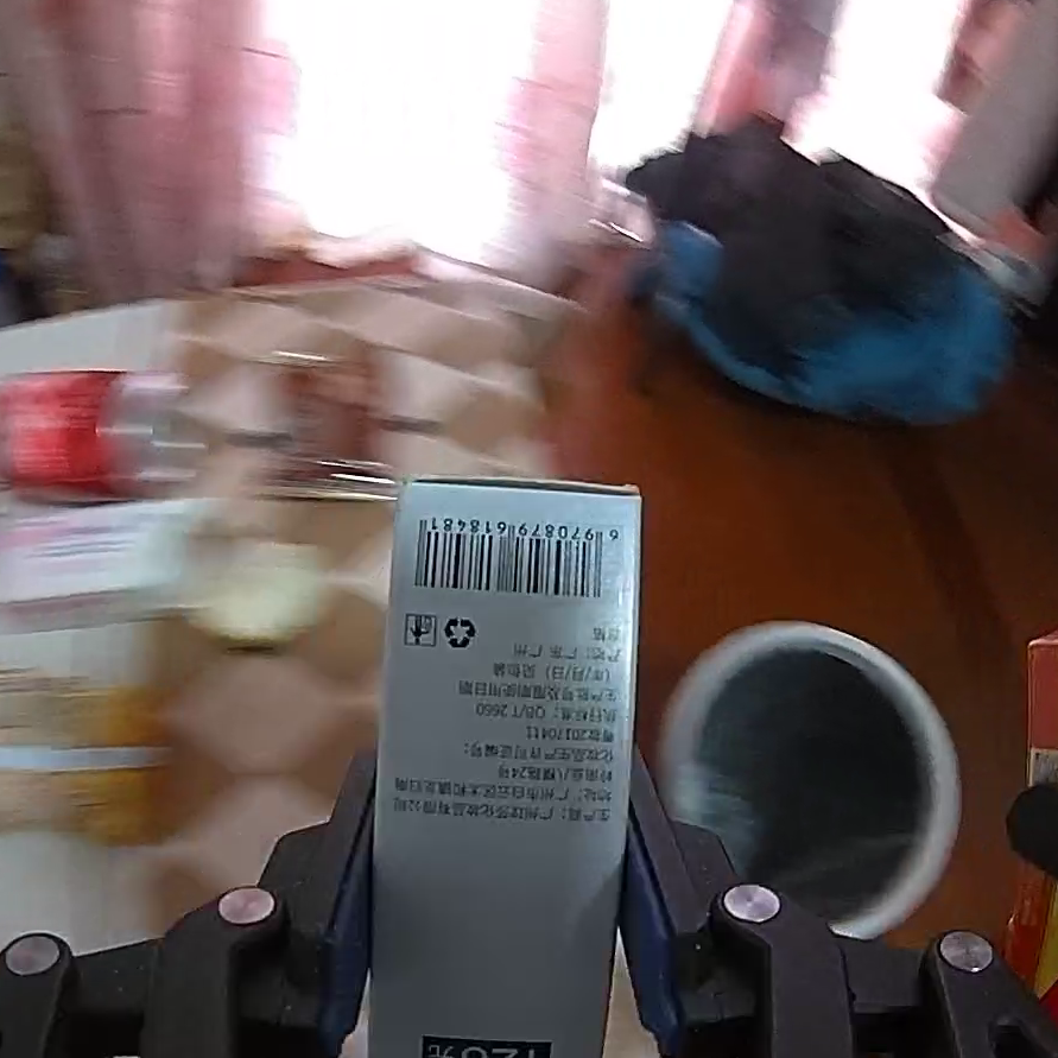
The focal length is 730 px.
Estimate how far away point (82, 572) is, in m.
0.291
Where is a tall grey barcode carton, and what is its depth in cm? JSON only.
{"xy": [504, 759], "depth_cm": 9.1}
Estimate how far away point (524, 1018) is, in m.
0.087
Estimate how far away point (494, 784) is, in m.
0.091
